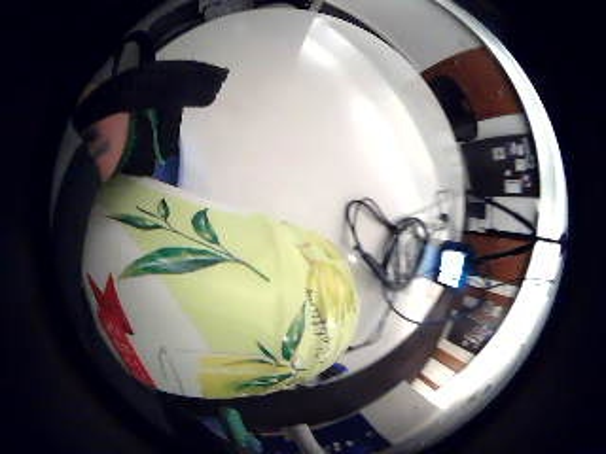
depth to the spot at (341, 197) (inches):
9
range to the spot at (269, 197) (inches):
7
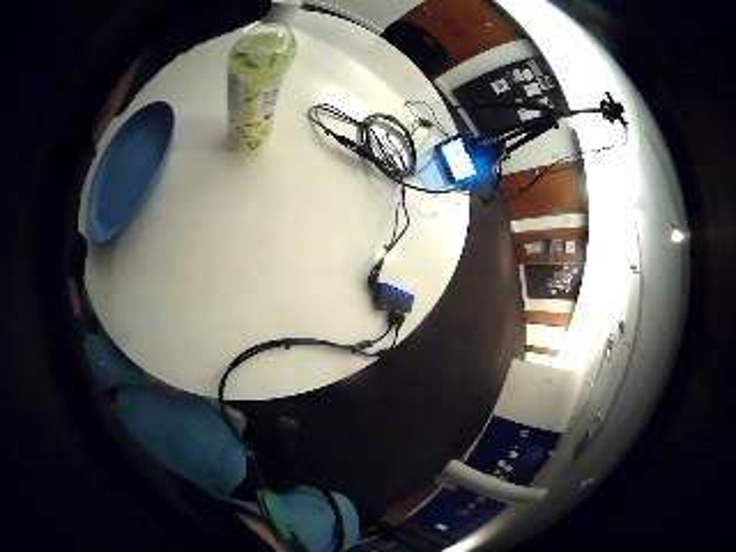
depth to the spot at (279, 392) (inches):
7
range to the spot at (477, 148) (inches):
17
